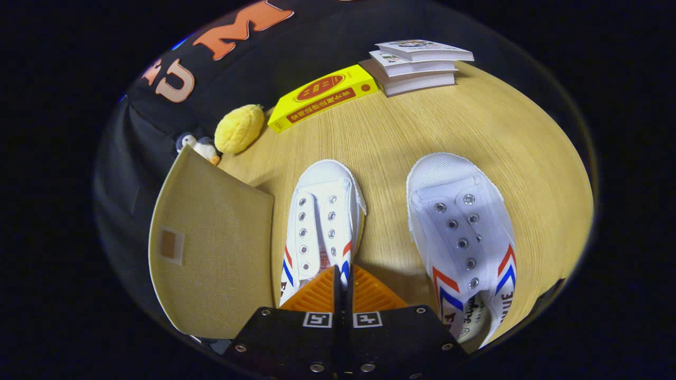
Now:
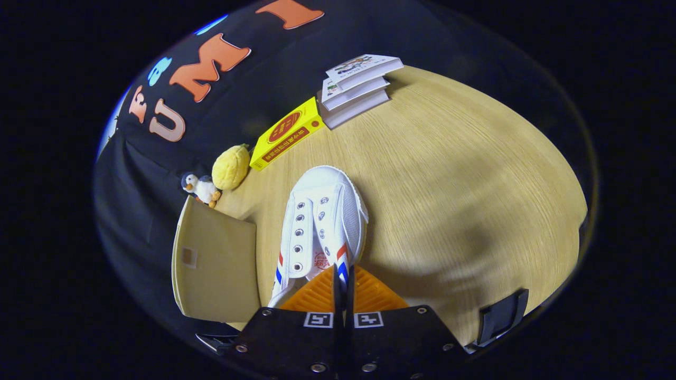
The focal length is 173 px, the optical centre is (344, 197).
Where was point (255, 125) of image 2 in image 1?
[274, 83]
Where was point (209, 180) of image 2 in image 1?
[209, 142]
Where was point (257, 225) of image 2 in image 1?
[275, 197]
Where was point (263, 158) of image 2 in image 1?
[287, 117]
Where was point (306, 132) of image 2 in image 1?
[352, 94]
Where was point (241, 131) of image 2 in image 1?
[255, 89]
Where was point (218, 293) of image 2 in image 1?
[217, 303]
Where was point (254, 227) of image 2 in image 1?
[271, 200]
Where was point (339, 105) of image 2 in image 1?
[403, 74]
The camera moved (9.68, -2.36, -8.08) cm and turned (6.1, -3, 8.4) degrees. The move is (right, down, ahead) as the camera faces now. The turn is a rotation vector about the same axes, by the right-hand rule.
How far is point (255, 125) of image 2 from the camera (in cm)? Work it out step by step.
In image 1: (274, 83)
Lens distortion: too large to triangulate
Depth by eye: about 64.5 cm
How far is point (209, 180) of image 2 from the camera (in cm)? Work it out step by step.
In image 1: (209, 142)
Lens distortion: too large to triangulate
Depth by eye: about 60.1 cm
